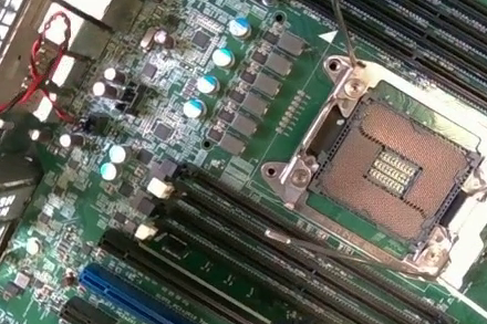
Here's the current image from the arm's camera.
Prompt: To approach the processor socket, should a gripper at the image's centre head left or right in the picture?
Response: right

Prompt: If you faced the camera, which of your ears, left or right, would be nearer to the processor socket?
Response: left

